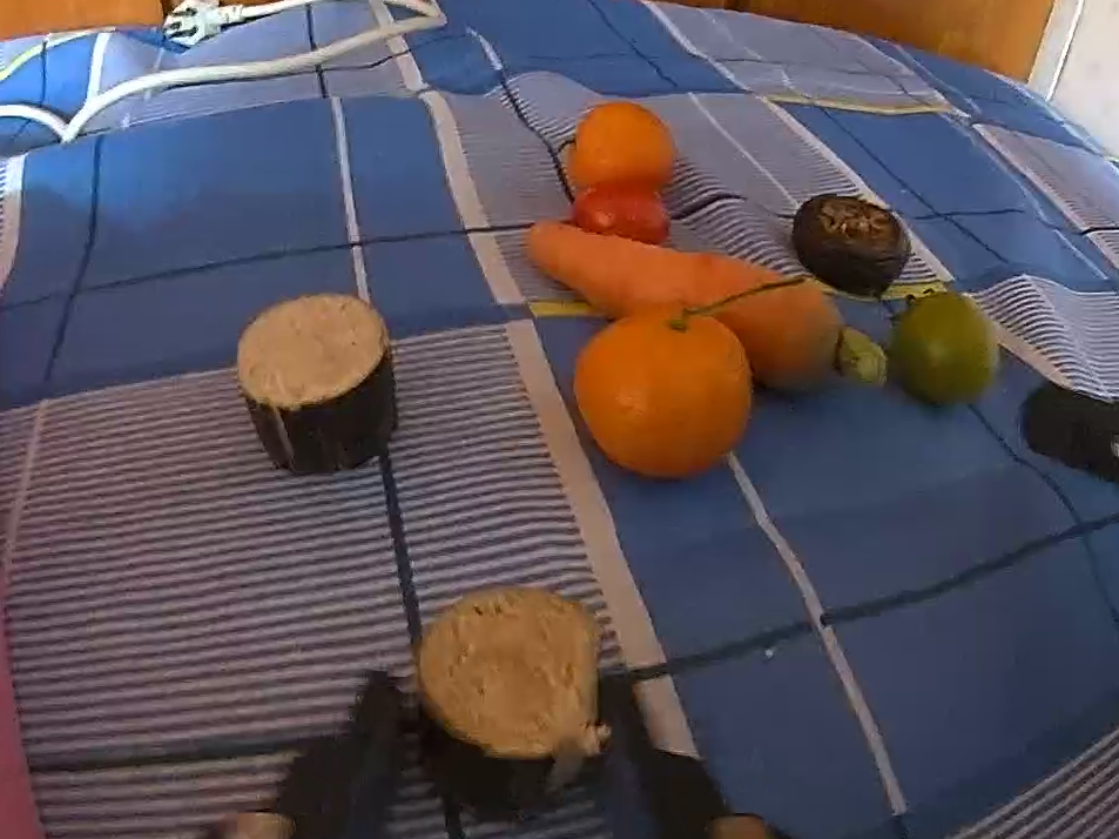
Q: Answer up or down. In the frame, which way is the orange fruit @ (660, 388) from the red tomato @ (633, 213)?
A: down
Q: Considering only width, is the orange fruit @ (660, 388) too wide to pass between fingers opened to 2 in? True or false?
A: false
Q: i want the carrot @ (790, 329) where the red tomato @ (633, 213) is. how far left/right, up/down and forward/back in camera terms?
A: left by 1.2 in; up by 1.7 in; forward by 1.5 in
